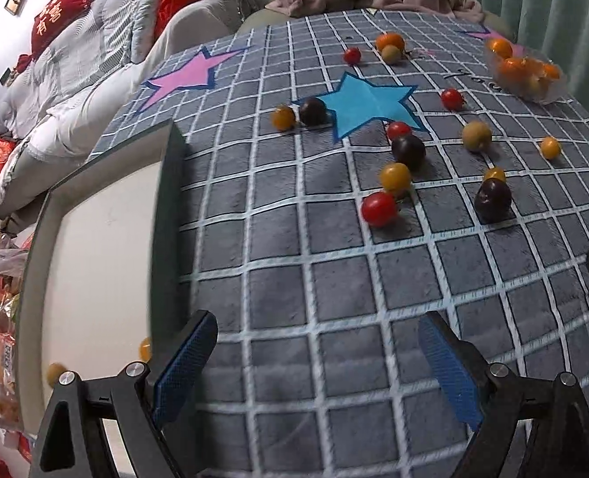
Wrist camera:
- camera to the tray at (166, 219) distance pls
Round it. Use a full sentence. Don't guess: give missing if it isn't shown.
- The camera is separated from the tray at (166, 219) by 19 centimeters.
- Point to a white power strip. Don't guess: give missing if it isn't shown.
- missing
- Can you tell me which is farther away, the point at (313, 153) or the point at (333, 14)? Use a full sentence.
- Depth comparison of the point at (313, 153) and the point at (333, 14): the farther is the point at (333, 14).
